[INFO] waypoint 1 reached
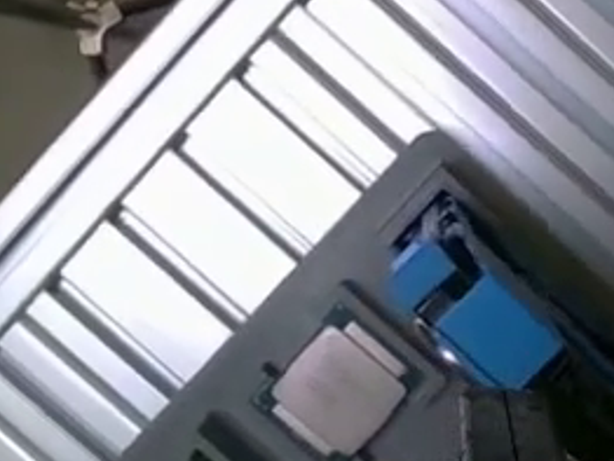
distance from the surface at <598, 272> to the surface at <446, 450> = 9.5 cm.
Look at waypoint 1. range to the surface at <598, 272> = 37.1 cm.
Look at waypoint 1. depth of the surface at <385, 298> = 37.5 cm.
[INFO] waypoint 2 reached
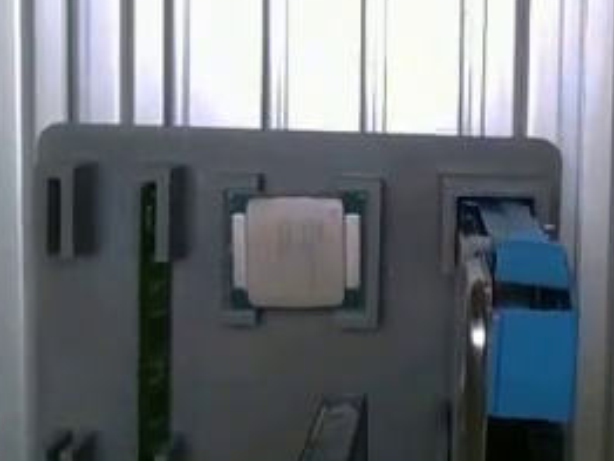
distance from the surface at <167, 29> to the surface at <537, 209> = 16.3 cm.
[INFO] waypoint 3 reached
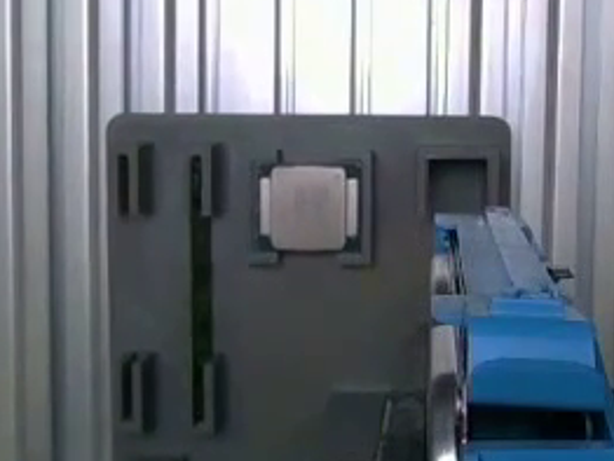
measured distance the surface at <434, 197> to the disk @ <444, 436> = 34.5 cm.
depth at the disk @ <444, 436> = 13.1 cm.
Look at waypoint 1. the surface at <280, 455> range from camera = 38.5 cm.
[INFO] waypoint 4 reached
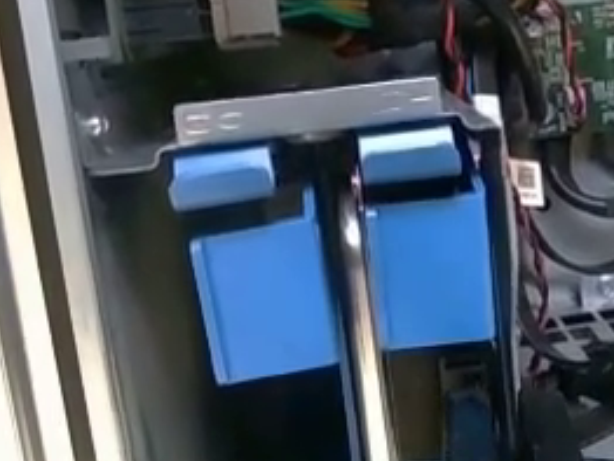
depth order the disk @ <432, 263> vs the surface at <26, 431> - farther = The surface at <26, 431>.
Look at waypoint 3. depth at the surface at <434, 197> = 47.0 cm.
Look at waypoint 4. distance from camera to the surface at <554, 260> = 30.6 cm.
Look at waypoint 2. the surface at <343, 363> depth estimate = 37.4 cm.
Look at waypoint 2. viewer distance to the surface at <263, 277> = 36.0 cm.
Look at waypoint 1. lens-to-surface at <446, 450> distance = 37.9 cm.
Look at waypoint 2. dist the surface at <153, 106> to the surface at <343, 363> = 12.7 cm.
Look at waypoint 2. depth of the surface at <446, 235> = 35.6 cm.
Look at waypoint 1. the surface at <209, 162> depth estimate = 38.8 cm.
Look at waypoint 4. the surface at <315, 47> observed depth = 22.9 cm.
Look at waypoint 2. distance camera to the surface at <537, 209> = 35.1 cm.
